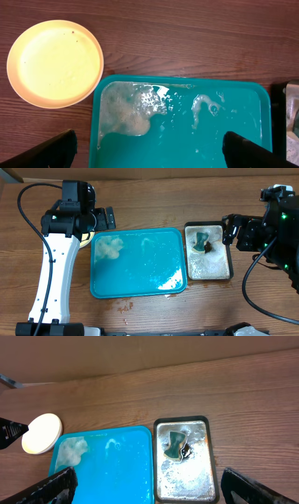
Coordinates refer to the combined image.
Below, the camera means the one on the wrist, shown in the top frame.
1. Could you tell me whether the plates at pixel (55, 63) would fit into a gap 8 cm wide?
no
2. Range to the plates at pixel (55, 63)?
I'd estimate 0.329 m.
